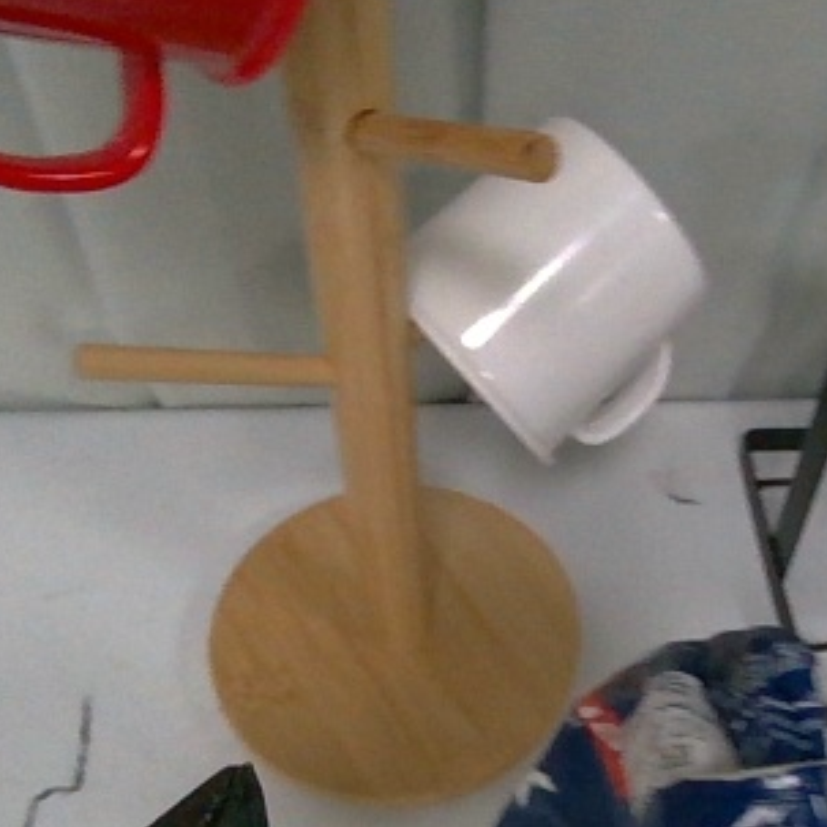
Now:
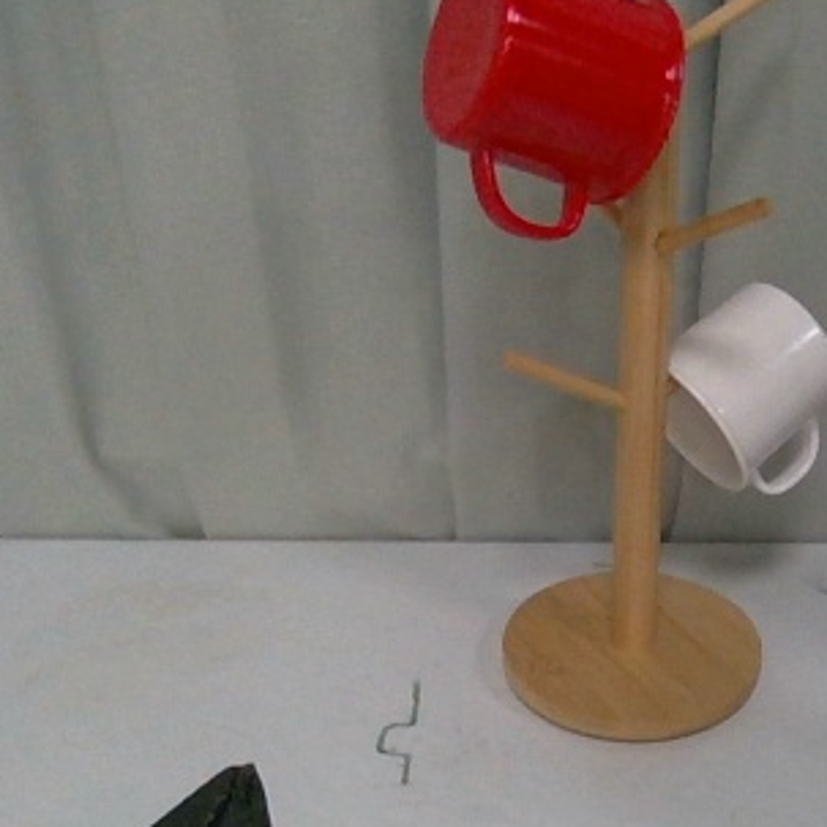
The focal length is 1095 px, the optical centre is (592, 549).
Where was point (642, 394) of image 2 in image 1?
[360, 361]
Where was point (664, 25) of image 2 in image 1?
out of view
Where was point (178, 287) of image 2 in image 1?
out of view
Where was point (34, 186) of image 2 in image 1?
out of view
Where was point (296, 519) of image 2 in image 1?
out of view
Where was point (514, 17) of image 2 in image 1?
out of view
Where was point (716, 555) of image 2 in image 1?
hidden
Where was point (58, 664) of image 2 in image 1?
out of view
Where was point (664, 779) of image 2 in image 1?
out of view
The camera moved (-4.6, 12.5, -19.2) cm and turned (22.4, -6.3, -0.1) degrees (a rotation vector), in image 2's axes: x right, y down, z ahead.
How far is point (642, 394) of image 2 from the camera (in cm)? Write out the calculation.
Match in image 1: (360, 361)
Lens distortion: small
Corrected for the turn = (360, 361) rotated by (-22.4, 6.3, 0.1) degrees = (483, 795)
Disparity in y = 795 − 394 = 401 px
Pixels from centre = 795 − 549 = 246 px
Depth = (focal length × move down − pixels from centre × move ahead) / disparity = (1095 × 12.5 − 246 × (-19.2)) / 401 = (13687.5 − (-4723.2)) / 401 = 18410.7 / 401 = 45.9 cm
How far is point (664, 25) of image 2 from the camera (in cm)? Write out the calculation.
Match in image 1: out of view, so can't triangulate
Depth by eye ≈ 36.7 cm
